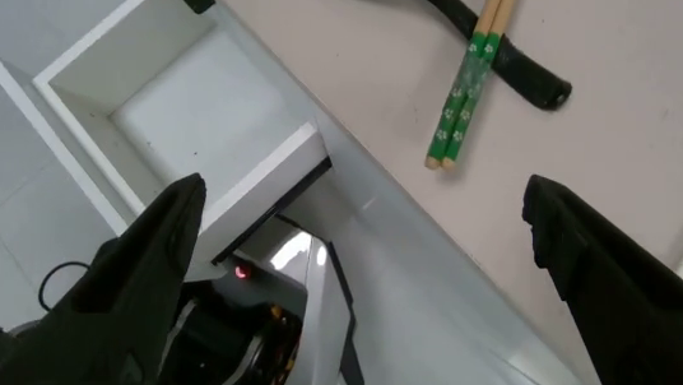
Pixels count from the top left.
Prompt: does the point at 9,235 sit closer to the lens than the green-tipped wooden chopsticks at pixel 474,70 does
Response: No

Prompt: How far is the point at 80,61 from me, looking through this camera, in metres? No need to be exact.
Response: 0.57 m

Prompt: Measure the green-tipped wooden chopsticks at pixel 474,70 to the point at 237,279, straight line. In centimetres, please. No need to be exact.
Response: 66 cm

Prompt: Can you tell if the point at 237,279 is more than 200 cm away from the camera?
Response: No

